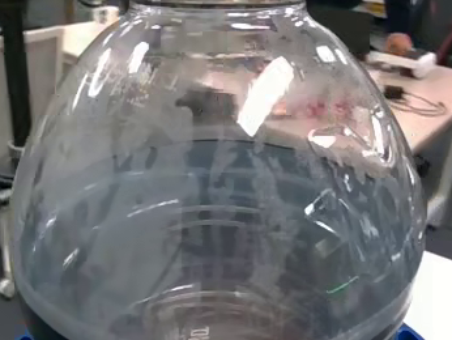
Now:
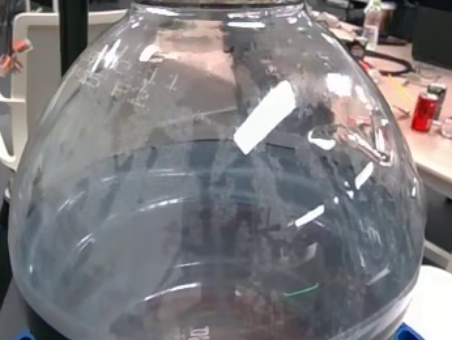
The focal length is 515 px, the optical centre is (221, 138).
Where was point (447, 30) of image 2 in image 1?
[335, 22]
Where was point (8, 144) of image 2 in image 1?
out of view
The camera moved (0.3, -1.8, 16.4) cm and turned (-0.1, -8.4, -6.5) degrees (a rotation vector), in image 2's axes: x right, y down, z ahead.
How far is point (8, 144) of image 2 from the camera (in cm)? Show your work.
Match in image 1: out of view, so can't triangulate
Depth by eye ~ 172.5 cm
